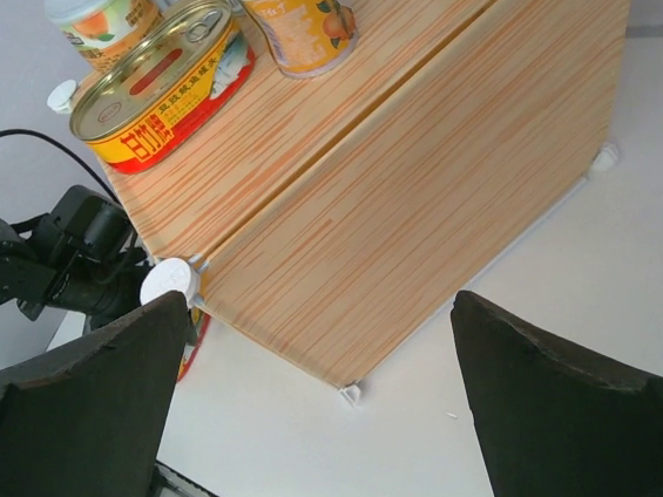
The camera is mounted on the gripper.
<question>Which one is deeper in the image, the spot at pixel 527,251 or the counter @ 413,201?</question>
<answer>That's the spot at pixel 527,251.</answer>
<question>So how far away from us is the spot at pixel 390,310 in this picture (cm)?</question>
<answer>Maybe 45.5 centimetres.</answer>
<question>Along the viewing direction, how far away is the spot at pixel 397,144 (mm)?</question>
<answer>312 millimetres from the camera.</answer>
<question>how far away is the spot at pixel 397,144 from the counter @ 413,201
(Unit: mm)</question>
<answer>They're about 65 millimetres apart.</answer>
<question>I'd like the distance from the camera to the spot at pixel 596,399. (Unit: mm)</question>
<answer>Close to 73 millimetres.</answer>
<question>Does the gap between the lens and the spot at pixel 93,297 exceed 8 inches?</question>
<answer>yes</answer>
